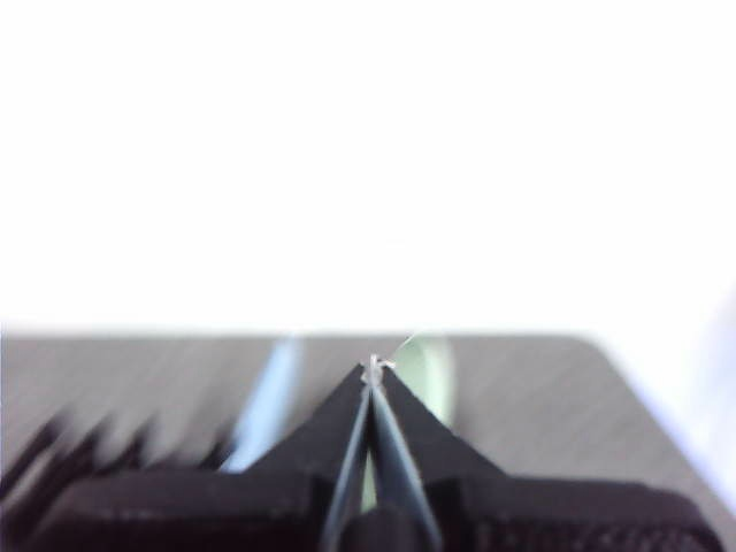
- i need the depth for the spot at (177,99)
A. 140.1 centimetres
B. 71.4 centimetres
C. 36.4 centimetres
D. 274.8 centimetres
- B.
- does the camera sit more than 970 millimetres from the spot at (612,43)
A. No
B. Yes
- A.
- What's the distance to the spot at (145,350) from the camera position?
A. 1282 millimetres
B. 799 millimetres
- B.
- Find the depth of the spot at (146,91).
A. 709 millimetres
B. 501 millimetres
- A.
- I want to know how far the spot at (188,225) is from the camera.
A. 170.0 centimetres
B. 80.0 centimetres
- B.
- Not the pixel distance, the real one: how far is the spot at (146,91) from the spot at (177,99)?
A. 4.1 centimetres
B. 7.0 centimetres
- A.
